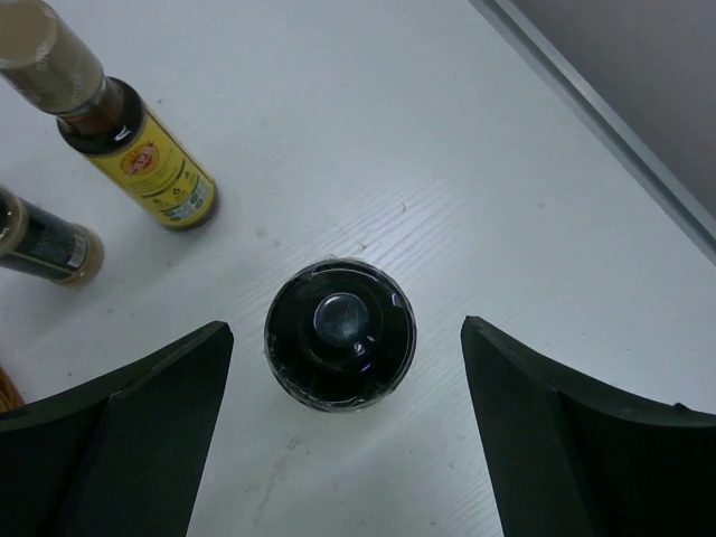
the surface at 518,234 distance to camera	28.6 cm.
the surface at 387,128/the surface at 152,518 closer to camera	The surface at 152,518.
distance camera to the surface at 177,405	10.5 cm.
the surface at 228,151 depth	29.6 cm.
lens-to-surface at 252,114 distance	30.2 cm.
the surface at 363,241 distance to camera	28.3 cm.
